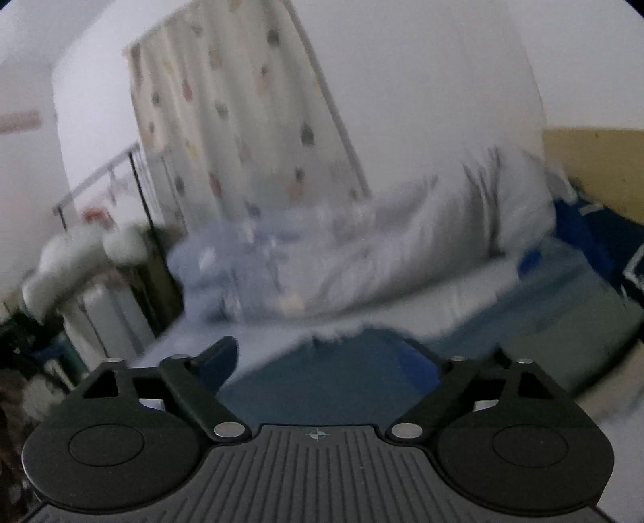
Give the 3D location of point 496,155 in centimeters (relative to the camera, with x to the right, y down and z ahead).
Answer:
(55.4, -36.9, 80.3)

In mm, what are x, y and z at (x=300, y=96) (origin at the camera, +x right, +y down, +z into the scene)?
(-108, -817, 1246)

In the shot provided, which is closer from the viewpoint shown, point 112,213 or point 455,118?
point 455,118

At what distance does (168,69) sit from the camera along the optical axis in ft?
4.047

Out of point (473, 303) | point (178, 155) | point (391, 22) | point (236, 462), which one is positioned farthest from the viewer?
point (178, 155)

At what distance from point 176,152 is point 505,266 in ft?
5.369

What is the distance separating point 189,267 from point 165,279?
0.510 meters

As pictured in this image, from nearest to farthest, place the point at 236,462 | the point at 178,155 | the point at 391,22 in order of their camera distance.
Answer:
the point at 236,462, the point at 391,22, the point at 178,155

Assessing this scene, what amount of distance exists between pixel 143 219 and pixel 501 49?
2.175 meters

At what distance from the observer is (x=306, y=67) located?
1.184m

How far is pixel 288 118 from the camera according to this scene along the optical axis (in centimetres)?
129.7

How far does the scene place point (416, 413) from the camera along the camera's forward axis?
63 millimetres

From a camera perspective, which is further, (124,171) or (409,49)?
(124,171)

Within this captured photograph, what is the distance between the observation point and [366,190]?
1.374m

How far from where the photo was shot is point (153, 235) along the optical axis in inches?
57.39

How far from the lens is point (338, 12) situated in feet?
3.405

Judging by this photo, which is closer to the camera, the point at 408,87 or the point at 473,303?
the point at 473,303

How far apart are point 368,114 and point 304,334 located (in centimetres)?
100.9

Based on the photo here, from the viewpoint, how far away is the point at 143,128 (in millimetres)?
1389

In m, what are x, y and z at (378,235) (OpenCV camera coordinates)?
(0.192, -0.124, 1.031)

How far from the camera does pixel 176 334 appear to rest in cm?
110.1

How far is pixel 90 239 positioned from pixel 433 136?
1678 millimetres

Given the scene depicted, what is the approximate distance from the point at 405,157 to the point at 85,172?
2083 mm
